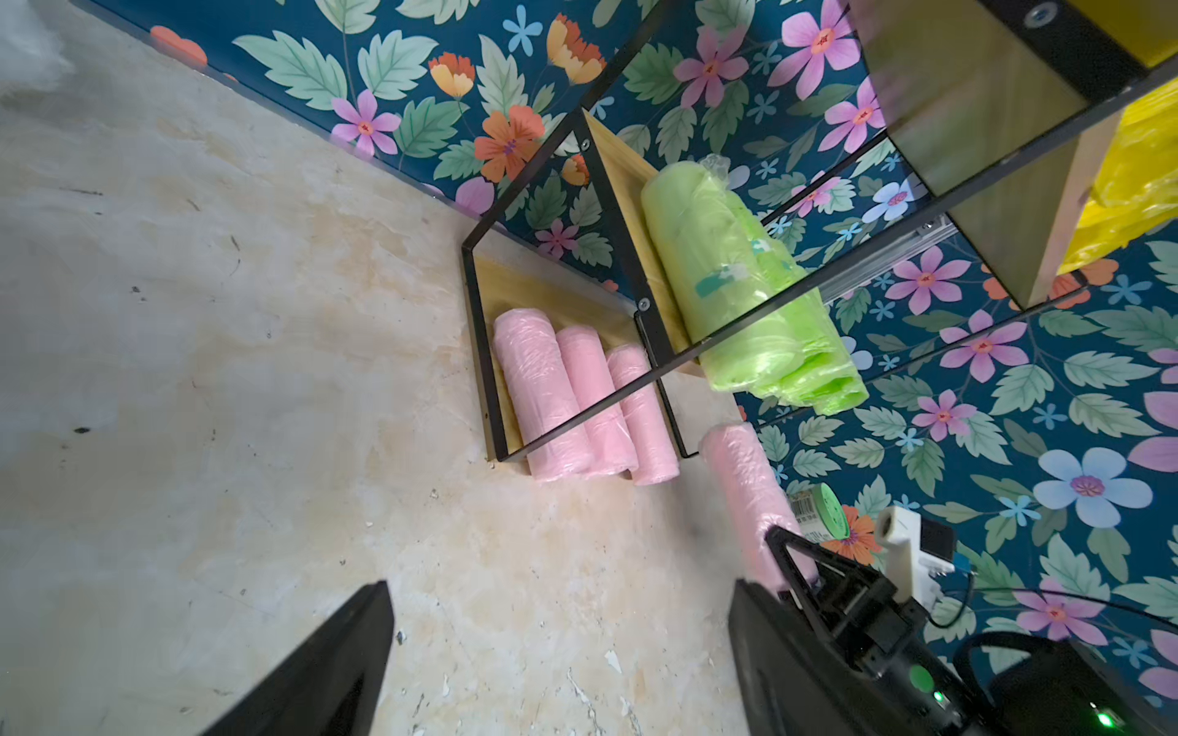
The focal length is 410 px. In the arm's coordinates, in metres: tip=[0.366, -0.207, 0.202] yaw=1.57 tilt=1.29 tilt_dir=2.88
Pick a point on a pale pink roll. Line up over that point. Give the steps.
Pale pink roll: pixel (525, 338)
Going straight down, the gripper lands at: (308, 684)
Gap right in the picture ≈ 0.065 m
Gap up in the picture ≈ 0.221 m
Picture right, in the arm's axes = (cos(yaw), sin(yaw)) = (cos(1.57), sin(1.57)) = (0.001, 1.000)
Picture up, in the arm's axes = (-sin(yaw), cos(yaw)) = (-1.000, 0.001)
Move = gap right · picture right + gap up · picture up = 0.065 · (0.001, 1.000) + 0.221 · (-1.000, 0.001) = (-0.221, 0.065) m
Goal = tip + move = (0.366, -0.207) + (-0.221, 0.065) = (0.145, -0.142) m
Distance to move = √((-0.221)² + 0.065²) = 0.230 m
Lined up before the move (within 0.02 m)? 0.230 ≥ 0.02, so no
